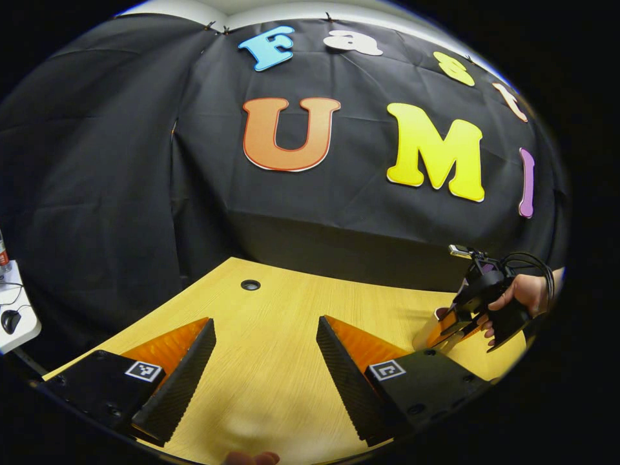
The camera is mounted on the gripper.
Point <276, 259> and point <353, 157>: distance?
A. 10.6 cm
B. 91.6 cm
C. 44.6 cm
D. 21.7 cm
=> C. 44.6 cm
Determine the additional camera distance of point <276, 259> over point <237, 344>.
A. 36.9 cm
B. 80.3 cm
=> A. 36.9 cm
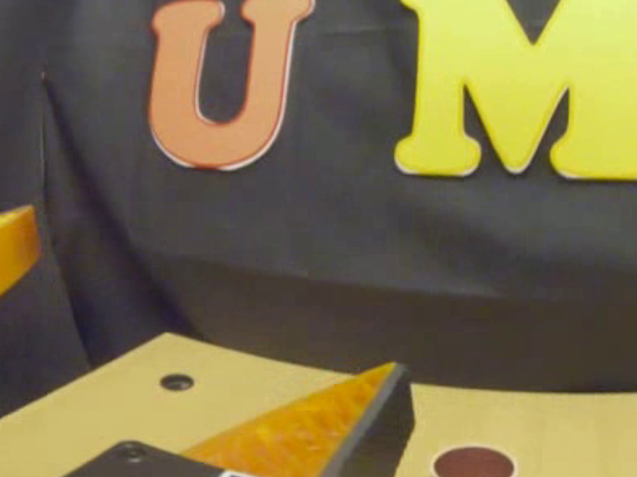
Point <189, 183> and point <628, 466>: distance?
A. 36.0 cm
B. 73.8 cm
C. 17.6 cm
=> B. 73.8 cm
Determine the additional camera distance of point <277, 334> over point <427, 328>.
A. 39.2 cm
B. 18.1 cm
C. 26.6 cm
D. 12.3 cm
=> D. 12.3 cm
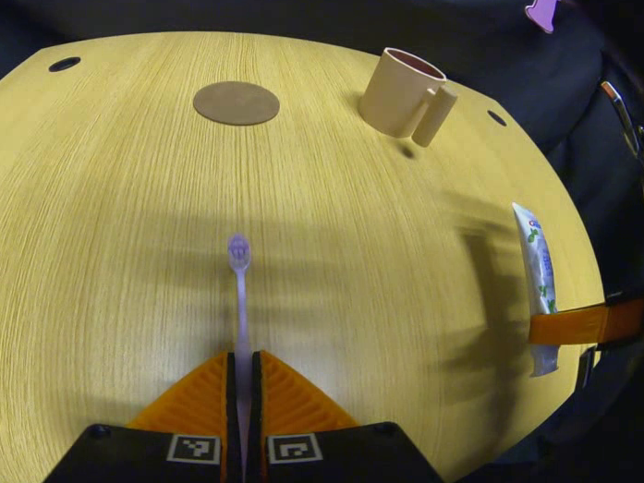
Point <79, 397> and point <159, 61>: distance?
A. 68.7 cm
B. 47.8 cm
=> B. 47.8 cm
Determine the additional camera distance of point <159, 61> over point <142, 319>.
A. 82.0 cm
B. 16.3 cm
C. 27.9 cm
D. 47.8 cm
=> B. 16.3 cm
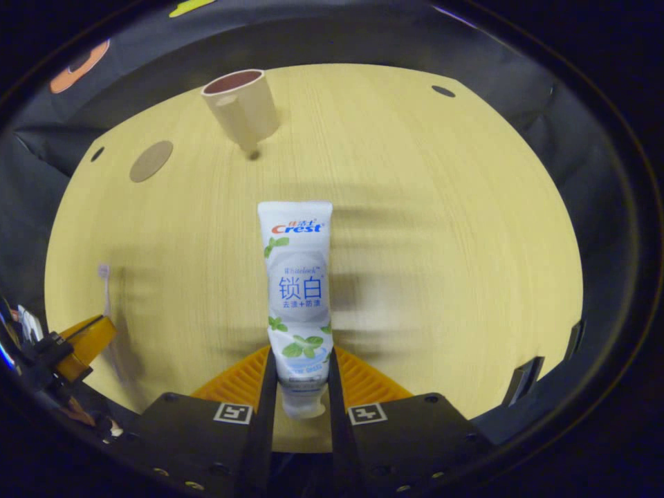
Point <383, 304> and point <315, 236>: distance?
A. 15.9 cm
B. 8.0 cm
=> B. 8.0 cm
